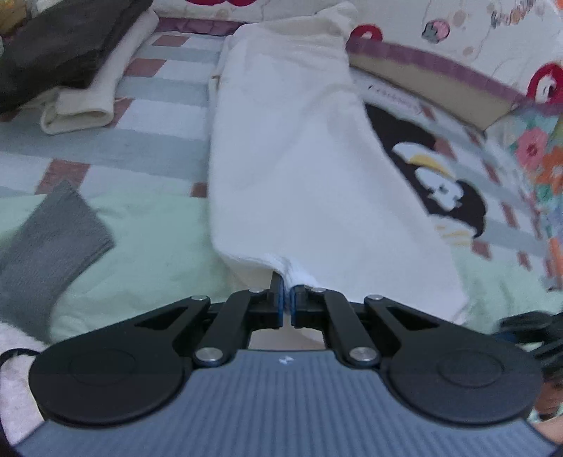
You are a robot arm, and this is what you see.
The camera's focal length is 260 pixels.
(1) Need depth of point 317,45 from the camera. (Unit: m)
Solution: Close to 0.425 m.
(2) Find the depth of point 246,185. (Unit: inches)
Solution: It's 9.8 in away.
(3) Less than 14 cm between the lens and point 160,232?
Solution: No.
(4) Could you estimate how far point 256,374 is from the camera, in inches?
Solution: I'd estimate 2.1 in.
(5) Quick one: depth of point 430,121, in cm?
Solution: That's 52.6 cm.
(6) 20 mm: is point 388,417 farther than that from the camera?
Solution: Yes.
